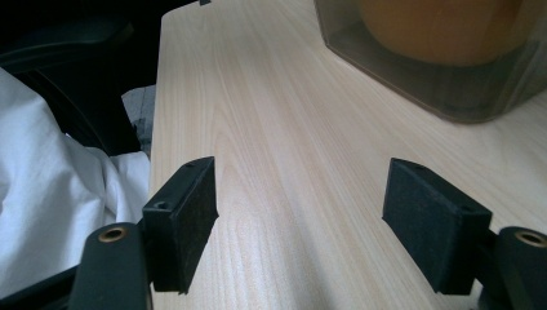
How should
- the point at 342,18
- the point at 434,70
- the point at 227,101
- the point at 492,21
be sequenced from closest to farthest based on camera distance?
the point at 492,21
the point at 434,70
the point at 342,18
the point at 227,101

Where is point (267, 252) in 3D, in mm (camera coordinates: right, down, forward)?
(-3, 59, 169)

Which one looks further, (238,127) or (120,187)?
(120,187)

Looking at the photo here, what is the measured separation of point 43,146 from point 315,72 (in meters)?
0.293

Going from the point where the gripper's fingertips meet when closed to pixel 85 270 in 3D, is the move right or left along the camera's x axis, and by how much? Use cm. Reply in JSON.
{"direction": "left", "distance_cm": 4.6}

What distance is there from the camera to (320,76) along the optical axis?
0.275 meters

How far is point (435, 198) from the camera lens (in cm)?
7.4

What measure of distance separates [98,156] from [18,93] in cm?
11.2

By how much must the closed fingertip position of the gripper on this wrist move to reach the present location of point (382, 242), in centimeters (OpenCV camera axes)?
(5.2, 4.2, 4.4)

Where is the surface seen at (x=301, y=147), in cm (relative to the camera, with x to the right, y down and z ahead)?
(2.2, -0.5, 21.9)

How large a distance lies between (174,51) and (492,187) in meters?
0.397

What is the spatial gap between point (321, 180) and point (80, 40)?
1.244ft

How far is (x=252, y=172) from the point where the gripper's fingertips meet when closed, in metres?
0.105

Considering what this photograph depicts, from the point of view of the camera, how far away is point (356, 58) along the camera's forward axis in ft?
0.856

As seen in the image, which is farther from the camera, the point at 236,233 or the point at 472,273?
the point at 236,233

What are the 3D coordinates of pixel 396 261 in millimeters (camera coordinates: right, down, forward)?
(66, 57, 148)

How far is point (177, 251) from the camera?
70 millimetres

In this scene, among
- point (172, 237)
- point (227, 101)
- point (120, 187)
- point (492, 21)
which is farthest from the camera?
point (120, 187)

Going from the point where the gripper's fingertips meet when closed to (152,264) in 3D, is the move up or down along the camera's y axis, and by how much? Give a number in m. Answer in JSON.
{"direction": "down", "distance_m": 0.021}

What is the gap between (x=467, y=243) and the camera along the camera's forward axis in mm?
67

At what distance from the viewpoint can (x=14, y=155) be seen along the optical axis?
273 mm

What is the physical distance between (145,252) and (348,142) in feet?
0.573

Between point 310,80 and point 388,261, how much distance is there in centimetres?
18.2

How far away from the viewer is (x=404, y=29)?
0.622ft

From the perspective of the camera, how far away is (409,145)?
0.642 ft

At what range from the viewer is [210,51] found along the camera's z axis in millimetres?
373
